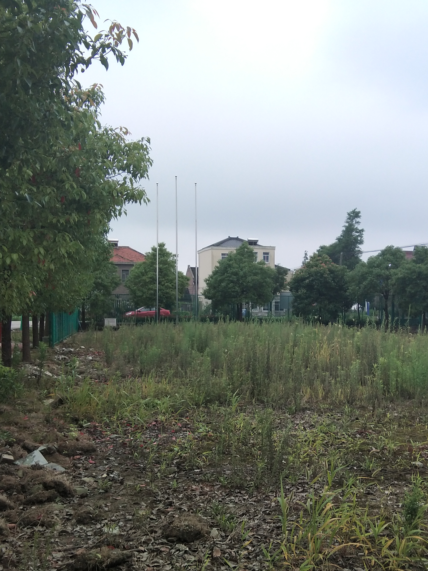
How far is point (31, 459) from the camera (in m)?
6.963
